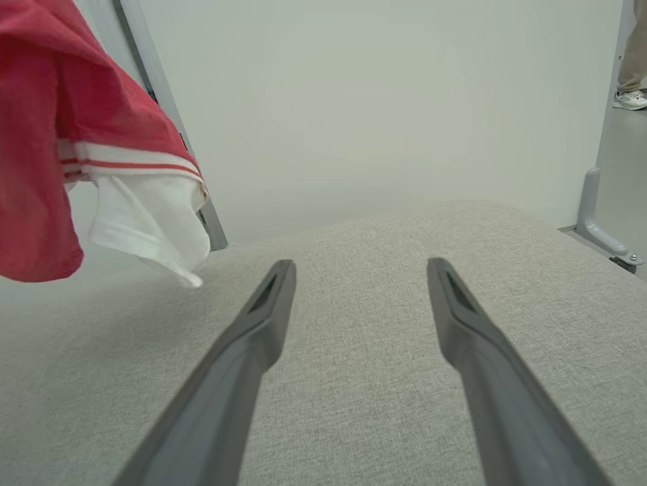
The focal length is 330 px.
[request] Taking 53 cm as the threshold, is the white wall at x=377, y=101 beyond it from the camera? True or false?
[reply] true
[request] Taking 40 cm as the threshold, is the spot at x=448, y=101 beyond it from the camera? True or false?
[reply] true
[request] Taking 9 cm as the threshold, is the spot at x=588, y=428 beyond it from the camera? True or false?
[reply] true
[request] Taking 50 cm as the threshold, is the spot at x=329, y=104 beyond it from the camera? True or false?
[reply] true
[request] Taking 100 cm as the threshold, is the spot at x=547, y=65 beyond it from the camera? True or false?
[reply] false
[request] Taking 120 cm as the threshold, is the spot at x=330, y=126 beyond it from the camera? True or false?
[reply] false
